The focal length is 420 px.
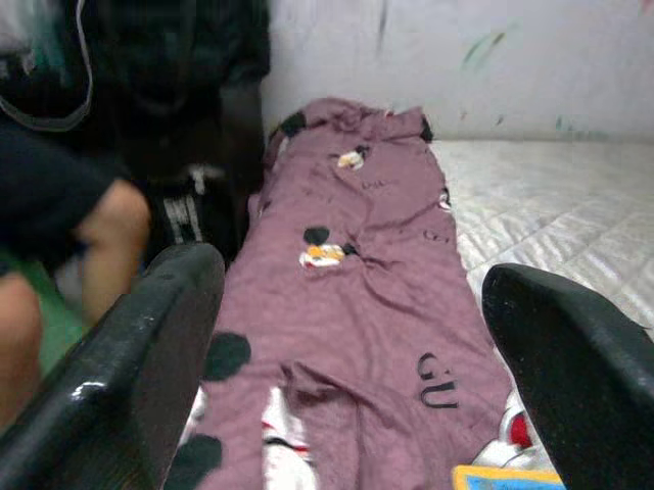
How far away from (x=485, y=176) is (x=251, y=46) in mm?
692

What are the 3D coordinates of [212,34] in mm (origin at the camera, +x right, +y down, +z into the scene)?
(-260, -473, 934)

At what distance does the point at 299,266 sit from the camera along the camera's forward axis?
75.0 cm

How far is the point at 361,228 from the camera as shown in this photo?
819mm

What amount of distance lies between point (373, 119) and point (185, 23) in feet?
2.04

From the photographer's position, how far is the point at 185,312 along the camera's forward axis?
7.4 cm

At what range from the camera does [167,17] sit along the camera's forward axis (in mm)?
905

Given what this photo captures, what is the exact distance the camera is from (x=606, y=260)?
0.76 m

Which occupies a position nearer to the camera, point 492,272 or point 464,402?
point 492,272

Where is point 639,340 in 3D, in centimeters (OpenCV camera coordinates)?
(4.7, 1.5, 6.2)

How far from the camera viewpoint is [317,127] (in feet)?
4.32

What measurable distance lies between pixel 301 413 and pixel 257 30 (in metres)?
0.92

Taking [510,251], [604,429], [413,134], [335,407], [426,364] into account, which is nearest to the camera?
[604,429]

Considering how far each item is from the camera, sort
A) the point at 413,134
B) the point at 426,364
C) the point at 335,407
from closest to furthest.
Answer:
1. the point at 335,407
2. the point at 426,364
3. the point at 413,134

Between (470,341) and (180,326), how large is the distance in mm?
540

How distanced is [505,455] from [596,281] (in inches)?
16.64

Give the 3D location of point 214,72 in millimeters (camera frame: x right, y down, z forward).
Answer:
(-265, -399, 969)

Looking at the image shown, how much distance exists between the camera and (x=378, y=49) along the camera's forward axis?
1297 mm

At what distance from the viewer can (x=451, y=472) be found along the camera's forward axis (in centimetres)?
41.2

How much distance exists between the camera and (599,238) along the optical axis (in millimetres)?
828

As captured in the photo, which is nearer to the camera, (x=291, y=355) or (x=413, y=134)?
(x=291, y=355)

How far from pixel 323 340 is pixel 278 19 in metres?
1.08

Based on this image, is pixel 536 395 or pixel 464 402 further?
pixel 464 402
